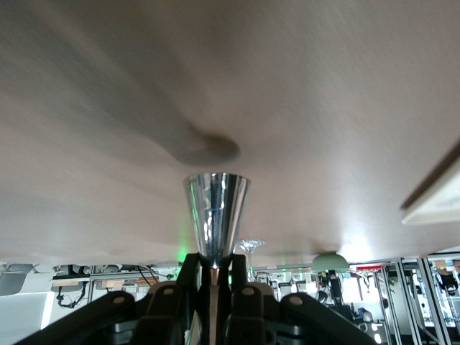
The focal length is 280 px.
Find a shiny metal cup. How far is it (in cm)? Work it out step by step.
Location: (215, 208)
Edges: (201, 255), (220, 173)
Span in pixels = sqrt((220 - 201)**2 + (255 - 173)**2) = 84 px
Real span ~ 4.4 cm
Depth = focal length * real span / span in pixels = 280 * 4.4 / 84 = 14.7 cm
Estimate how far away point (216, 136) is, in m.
0.146
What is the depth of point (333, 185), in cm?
23.7
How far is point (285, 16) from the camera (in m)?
0.081
